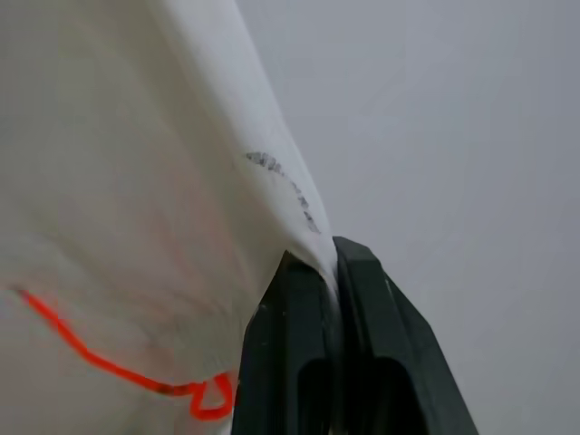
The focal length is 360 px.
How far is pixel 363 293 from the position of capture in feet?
0.221

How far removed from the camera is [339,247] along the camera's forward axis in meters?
0.077

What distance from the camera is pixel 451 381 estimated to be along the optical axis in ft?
0.196

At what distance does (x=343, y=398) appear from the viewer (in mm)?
67

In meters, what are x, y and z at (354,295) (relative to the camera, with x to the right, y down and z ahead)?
(0.013, 0.015, 0.067)

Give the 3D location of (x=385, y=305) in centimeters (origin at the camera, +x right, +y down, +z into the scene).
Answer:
(1.8, 1.6, 6.6)

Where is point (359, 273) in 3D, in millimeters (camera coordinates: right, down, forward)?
(15, 11, 71)

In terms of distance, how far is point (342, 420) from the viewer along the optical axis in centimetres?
6.8

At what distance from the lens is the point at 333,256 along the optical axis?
7.6cm

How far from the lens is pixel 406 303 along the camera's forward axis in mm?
68

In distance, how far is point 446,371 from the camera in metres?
0.060

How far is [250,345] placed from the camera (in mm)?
63
